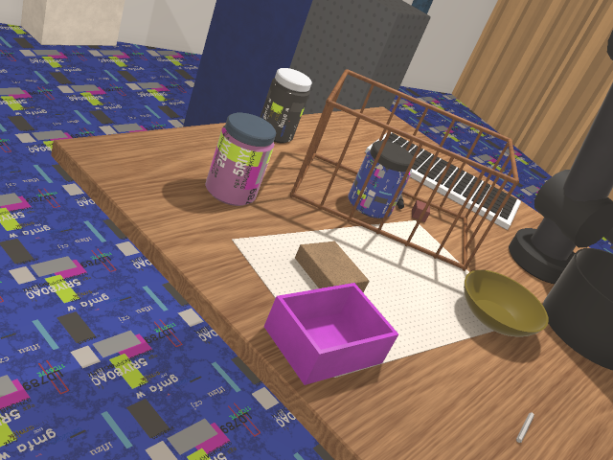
Input: Is the bowl @ (504, 304) nearer than 200 centimetres to the camera or not?
Output: yes
Input: Is the tray @ (329, 329) less than 61 centimetres from the camera?
Output: no
Input: how far away is the jar @ (240, 159) from the camera in this shot
Tell me briefly.
Output: About 88 centimetres from the camera.
